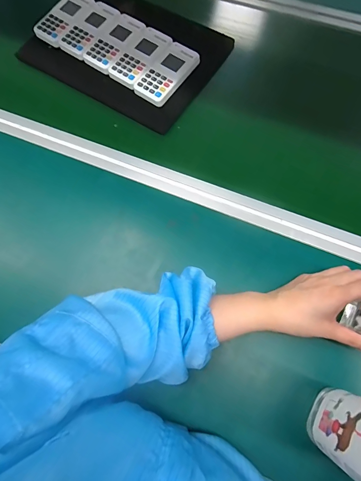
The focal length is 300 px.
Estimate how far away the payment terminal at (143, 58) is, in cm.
53.7
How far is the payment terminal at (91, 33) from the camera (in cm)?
56.2
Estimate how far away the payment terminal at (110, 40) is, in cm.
55.0
